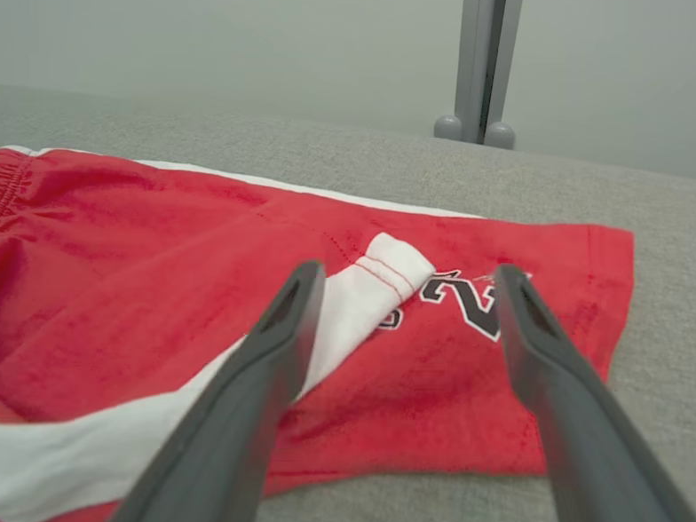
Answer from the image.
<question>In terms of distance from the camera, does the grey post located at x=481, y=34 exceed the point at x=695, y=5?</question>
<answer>Yes</answer>
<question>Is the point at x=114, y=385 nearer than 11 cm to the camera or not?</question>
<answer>No</answer>
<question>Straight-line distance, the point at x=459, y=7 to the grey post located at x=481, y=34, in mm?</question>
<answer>Looks like 39 mm.</answer>
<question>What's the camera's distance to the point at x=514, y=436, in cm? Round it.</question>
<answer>Somewhere near 13 cm.</answer>
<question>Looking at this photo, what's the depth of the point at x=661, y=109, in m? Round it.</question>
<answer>The camera is 0.45 m from the point at x=661, y=109.</answer>
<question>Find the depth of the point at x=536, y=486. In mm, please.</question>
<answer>Its depth is about 126 mm.</answer>
